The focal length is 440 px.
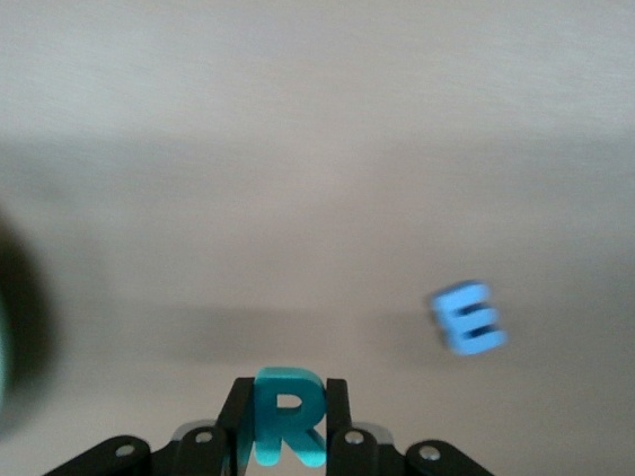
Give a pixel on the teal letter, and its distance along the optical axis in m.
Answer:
[281, 420], 0.144 m

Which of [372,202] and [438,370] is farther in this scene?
[438,370]

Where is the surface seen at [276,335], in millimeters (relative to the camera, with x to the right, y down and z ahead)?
(-22, 53, 235)

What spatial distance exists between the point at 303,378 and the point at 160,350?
0.423 feet

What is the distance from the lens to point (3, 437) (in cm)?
26.3

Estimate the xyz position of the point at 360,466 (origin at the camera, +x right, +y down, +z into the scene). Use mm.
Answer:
(10, 55, 102)

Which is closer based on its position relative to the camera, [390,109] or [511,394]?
[390,109]

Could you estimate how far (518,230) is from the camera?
21.4cm

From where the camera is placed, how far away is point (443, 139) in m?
0.20

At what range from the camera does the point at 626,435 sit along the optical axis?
239mm

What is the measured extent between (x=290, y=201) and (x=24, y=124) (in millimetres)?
136

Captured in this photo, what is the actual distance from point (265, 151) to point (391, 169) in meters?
0.06

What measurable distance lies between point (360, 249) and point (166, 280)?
0.10 m

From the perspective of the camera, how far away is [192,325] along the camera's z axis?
23.7cm

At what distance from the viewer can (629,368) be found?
0.750ft

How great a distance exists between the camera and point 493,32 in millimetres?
192

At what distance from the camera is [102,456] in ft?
0.34
